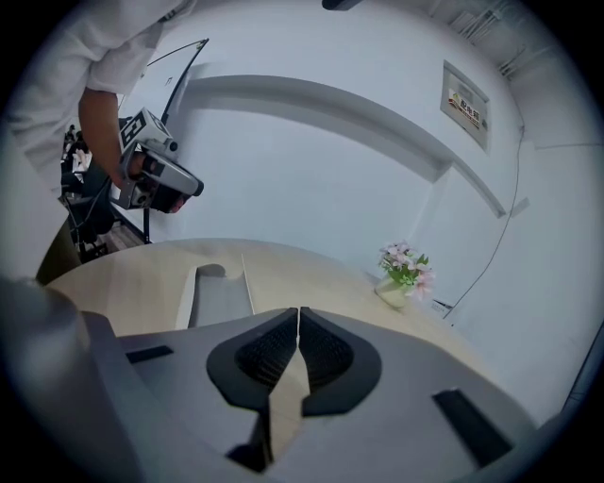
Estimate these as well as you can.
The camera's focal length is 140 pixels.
The distance from the camera to the point at [241, 188] is 80.1 centimetres.
The point at [256, 201] appears at a camera distance of 81.2 centimetres.
From the viewpoint of this photo, the point at [310, 126] is 67.2 centimetres away.
